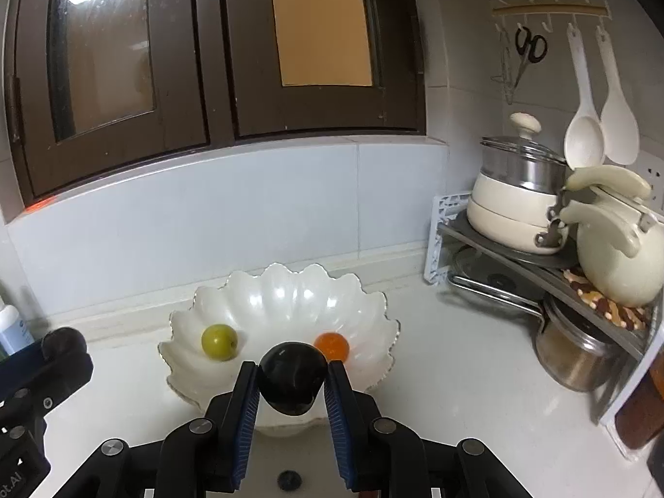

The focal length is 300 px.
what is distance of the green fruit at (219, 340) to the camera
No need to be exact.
37 cm.
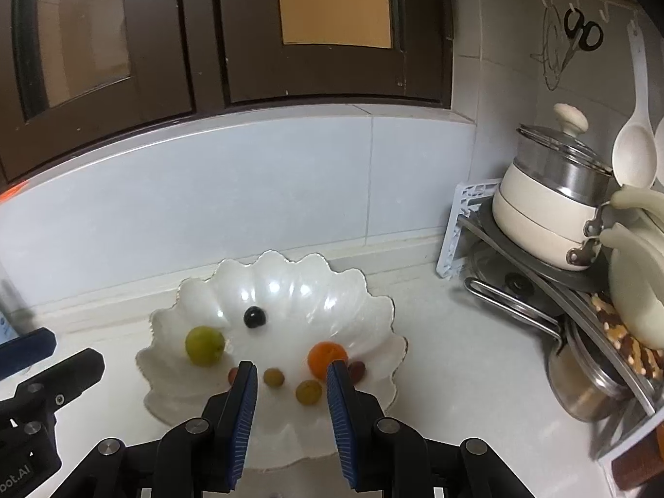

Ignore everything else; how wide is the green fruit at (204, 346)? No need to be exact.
5 cm.
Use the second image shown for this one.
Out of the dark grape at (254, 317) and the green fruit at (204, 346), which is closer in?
The green fruit.
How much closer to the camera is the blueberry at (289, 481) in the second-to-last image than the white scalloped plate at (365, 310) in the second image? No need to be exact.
11 cm.
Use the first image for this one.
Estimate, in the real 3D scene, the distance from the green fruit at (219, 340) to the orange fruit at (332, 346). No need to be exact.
14 cm.
